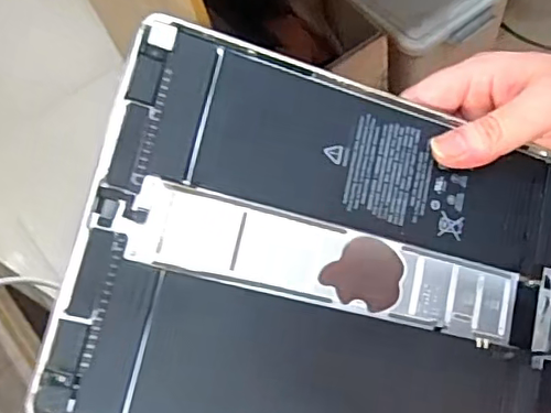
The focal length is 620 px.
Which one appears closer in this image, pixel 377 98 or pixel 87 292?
pixel 87 292

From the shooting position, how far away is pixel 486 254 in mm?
295

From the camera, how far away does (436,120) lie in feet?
0.984

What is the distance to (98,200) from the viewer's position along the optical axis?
0.262 meters

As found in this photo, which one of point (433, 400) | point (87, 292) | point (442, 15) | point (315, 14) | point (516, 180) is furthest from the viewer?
point (315, 14)

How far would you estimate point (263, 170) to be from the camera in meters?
0.279

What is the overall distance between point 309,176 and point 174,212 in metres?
0.061

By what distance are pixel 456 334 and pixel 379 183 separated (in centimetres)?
8.2

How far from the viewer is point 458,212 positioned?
0.967 feet

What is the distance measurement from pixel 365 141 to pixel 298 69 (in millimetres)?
45

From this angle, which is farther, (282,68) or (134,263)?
(282,68)

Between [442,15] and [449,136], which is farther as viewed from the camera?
[442,15]

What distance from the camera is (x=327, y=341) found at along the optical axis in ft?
0.904

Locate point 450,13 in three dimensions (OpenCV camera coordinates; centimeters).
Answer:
(30.8, -33.8, 106.7)

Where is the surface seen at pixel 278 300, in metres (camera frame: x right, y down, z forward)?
(0.002, 0.041, 0.272)

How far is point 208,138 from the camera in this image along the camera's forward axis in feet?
0.911

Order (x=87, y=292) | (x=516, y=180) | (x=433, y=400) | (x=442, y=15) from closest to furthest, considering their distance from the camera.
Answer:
(x=87, y=292) → (x=433, y=400) → (x=516, y=180) → (x=442, y=15)

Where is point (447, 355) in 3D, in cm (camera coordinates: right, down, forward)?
(8.2, 7.1, 28.4)

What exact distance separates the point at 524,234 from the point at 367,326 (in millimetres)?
98

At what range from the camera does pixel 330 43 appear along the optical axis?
1214 mm

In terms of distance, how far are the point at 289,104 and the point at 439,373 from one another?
145mm

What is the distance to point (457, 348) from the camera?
28.5 centimetres

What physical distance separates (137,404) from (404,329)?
0.397 ft
